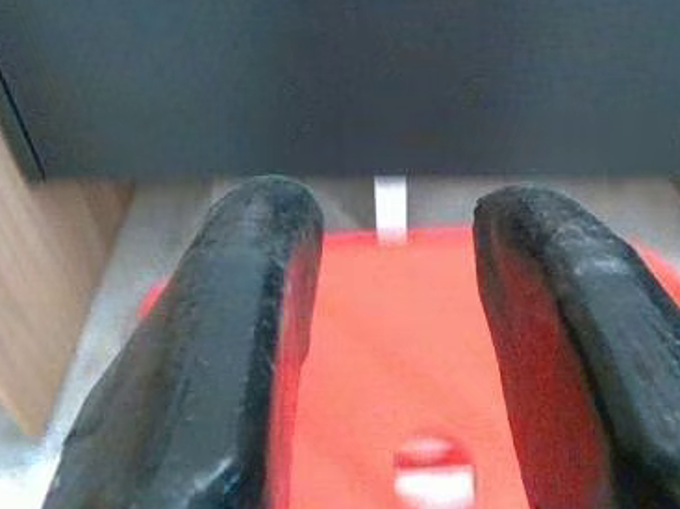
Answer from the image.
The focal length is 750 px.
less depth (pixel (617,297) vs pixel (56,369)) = Pixel (617,297).
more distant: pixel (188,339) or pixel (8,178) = Pixel (8,178).
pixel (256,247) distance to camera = 7.3cm.
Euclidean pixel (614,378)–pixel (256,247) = 3.5cm.
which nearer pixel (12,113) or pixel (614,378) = Pixel (614,378).
